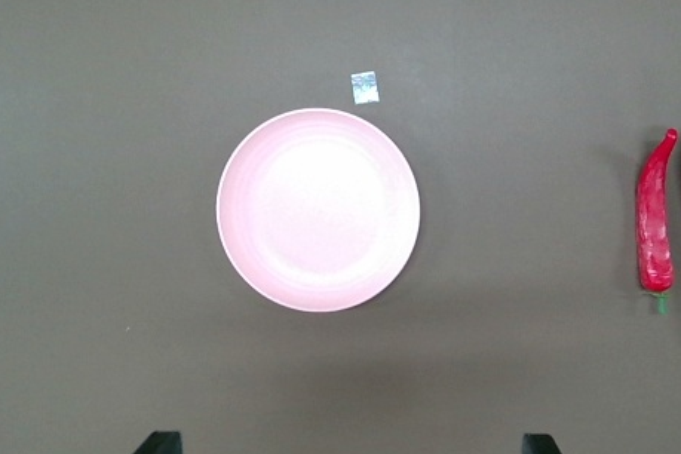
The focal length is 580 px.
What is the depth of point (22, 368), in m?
0.604
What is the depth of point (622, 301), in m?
0.584
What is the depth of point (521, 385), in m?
0.592
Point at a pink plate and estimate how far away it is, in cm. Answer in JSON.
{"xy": [318, 192], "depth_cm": 57.3}
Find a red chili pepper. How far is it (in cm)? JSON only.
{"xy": [650, 189], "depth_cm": 55.3}
